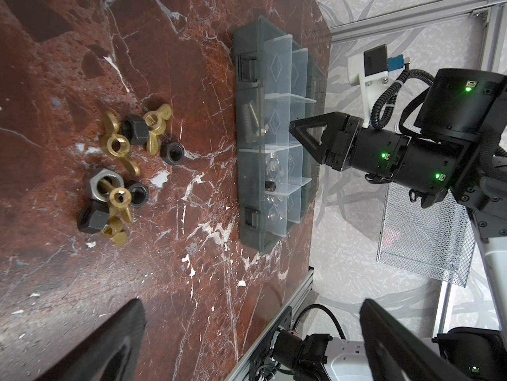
(1) What's the approach distance from the fingertips to the grey organizer box at pixel [247, 165]?
Solution: Still 227 millimeters.
(2) Is the gripper lined up with the grey organizer box at pixel [247, 165] to within 11 millimeters? Answer yes or no.
Solution: No.
